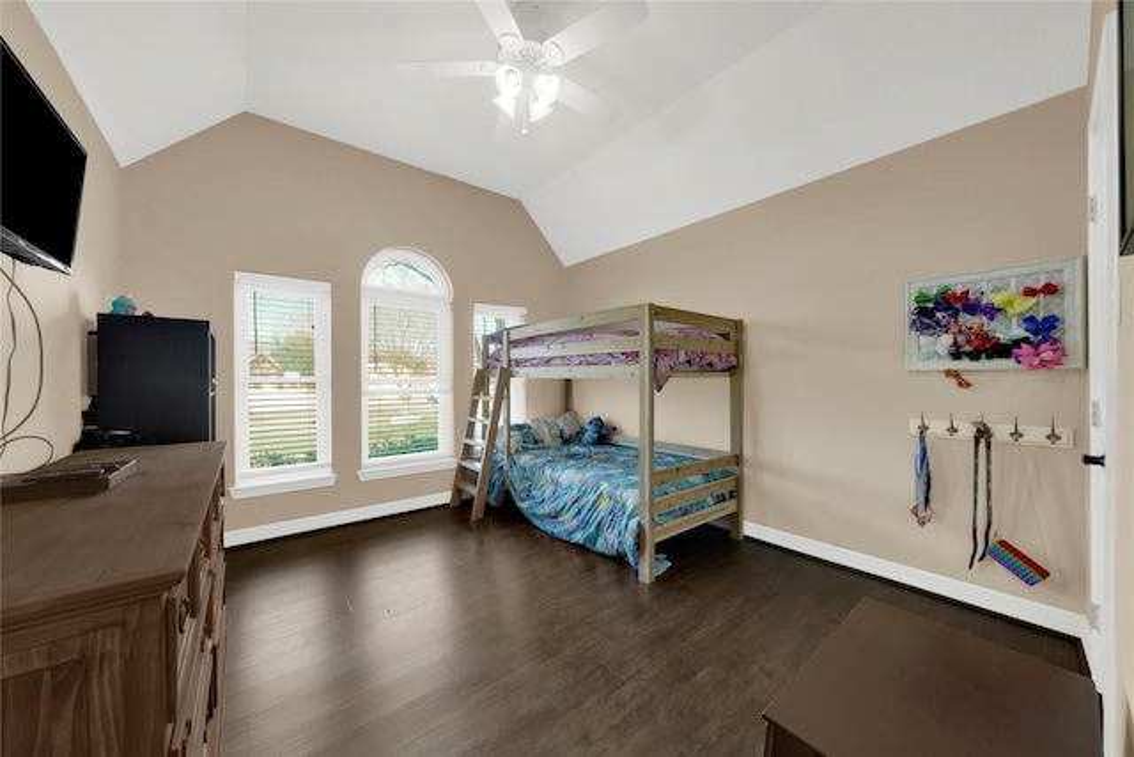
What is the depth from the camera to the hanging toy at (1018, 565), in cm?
218.9
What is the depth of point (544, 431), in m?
4.387
